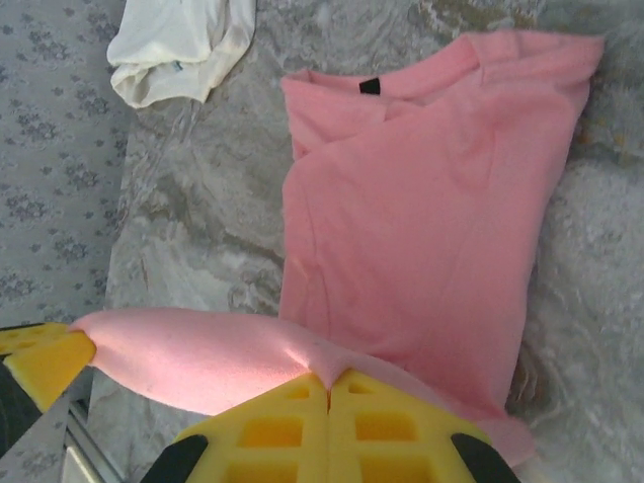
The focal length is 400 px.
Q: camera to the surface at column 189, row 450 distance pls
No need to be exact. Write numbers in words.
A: six centimetres
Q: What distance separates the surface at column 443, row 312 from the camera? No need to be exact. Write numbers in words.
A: twenty-three centimetres
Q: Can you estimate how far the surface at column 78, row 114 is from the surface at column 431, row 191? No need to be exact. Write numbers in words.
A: fifty-eight centimetres
